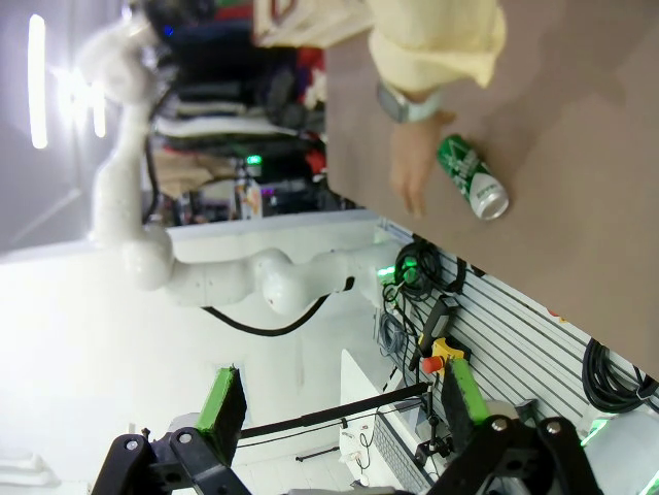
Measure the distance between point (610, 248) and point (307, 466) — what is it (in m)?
1.964

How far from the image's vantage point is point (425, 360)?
27.96 inches

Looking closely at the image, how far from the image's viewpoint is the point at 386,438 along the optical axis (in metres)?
0.883

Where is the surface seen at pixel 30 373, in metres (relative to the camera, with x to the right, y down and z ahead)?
(-1.552, 0.601, 1.393)

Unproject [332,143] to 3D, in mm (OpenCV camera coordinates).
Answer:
(-8, -290, 945)

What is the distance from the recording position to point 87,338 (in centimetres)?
143.9

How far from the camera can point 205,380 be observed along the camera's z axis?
1.650 metres

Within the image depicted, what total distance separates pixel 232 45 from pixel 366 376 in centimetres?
143.4

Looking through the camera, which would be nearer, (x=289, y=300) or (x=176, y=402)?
(x=289, y=300)

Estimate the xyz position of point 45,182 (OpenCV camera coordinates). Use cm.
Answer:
(-167.7, -42.7, 169.1)

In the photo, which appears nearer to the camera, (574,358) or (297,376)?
(574,358)

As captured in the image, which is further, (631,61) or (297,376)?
(297,376)

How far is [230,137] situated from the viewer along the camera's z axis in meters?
1.548

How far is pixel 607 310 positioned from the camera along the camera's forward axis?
328 millimetres

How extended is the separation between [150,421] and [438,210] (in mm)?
1785

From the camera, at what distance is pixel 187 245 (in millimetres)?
1436

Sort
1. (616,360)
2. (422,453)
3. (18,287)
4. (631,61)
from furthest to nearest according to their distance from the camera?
1. (18,287)
2. (422,453)
3. (616,360)
4. (631,61)

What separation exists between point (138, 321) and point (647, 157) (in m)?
1.729

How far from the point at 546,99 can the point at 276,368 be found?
1628mm

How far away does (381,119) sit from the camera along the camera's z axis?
2.350ft

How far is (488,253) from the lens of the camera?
1.663ft

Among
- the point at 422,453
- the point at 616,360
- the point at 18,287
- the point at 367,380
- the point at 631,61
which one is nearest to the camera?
the point at 631,61

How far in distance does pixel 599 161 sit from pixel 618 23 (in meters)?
0.152
